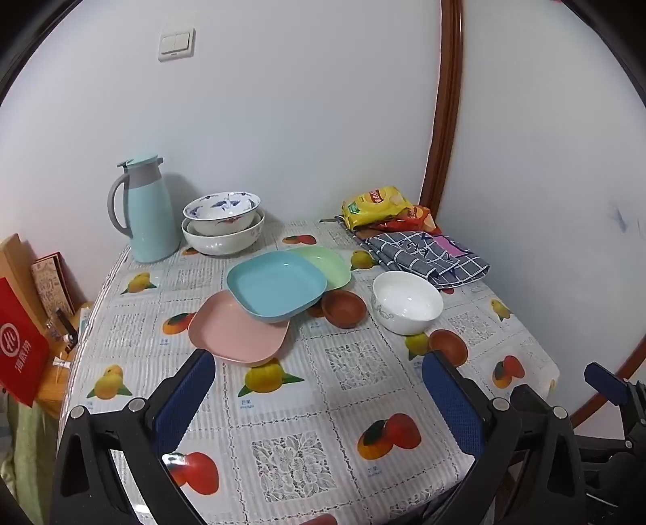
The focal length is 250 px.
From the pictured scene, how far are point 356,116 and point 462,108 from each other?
0.369 metres

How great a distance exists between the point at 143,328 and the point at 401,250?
51.2 centimetres

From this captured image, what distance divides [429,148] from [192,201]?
2.521 ft

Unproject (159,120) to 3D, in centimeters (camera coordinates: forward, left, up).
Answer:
(42.0, 39.1, 39.6)

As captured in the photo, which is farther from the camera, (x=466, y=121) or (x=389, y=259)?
(x=466, y=121)

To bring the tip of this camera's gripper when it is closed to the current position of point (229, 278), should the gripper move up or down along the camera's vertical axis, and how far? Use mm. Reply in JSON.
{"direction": "up", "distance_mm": 39}

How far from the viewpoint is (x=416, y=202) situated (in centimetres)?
82.2

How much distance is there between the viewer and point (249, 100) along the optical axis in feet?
1.563

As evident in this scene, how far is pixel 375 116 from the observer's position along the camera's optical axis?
1.961ft

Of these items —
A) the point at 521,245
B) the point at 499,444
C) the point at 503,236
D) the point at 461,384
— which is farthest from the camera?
the point at 503,236

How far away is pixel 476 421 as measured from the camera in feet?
0.192

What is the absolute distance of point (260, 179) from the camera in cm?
61.1

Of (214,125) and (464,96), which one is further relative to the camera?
(464,96)

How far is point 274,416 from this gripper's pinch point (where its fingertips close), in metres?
0.190

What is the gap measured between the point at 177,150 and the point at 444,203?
844 millimetres

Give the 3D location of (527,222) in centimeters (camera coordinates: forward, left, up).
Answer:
(46.4, -54.5, 15.3)

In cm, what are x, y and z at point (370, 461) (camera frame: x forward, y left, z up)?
(22.4, -5.9, -20.5)

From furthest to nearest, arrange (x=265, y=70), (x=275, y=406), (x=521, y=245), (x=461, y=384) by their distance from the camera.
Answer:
1. (x=521, y=245)
2. (x=265, y=70)
3. (x=275, y=406)
4. (x=461, y=384)

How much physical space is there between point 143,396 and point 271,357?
19.3 centimetres

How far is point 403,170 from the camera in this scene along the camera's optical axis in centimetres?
73.2

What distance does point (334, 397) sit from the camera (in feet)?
0.955

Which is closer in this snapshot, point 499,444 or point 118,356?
point 499,444

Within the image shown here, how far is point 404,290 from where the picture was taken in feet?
1.395

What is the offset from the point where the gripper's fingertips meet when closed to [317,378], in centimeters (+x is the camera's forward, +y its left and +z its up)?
(18.2, 0.1, -9.4)

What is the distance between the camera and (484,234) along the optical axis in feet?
2.037

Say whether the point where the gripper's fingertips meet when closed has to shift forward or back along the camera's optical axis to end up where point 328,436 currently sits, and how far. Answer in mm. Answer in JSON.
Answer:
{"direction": "forward", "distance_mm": 118}

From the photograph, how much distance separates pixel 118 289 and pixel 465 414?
0.577 meters
